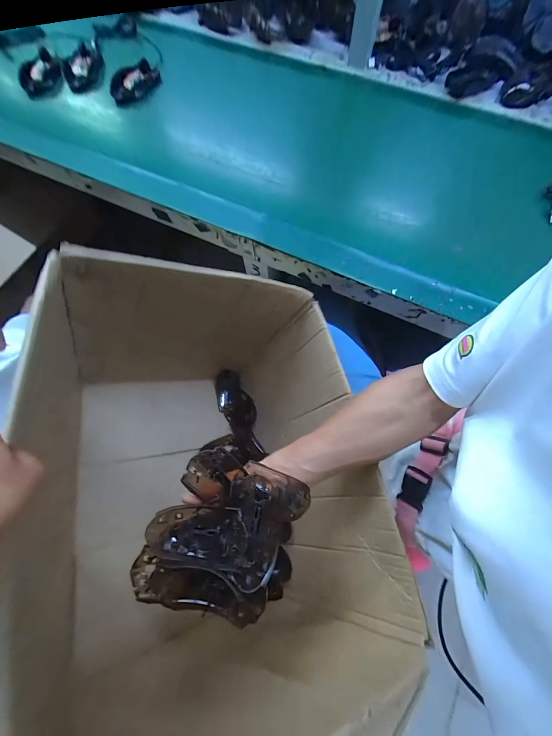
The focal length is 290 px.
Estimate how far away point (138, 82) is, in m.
0.558
